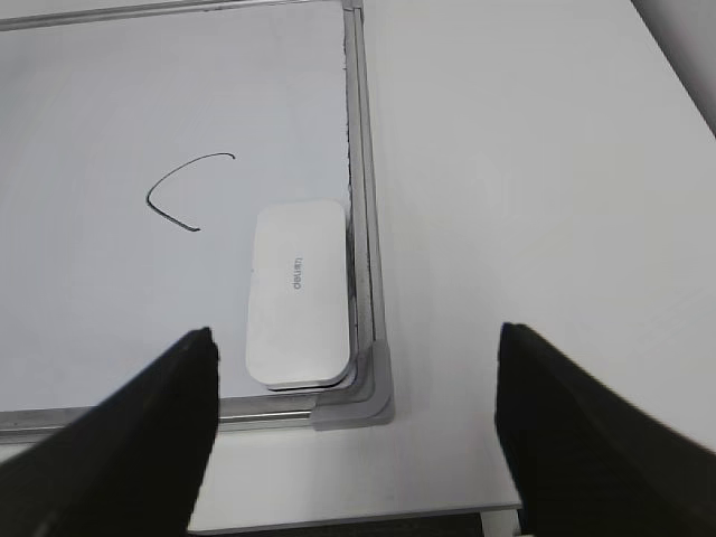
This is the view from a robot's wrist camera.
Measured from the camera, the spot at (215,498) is 30.4 centimeters away.
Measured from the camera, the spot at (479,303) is 36.1 centimeters away.
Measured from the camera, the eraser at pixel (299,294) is 33.4 centimeters away.
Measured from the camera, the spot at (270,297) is 33.5 centimeters away.
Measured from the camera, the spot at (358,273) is 36.7 centimeters away.
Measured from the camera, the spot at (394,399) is 32.7 centimeters away.
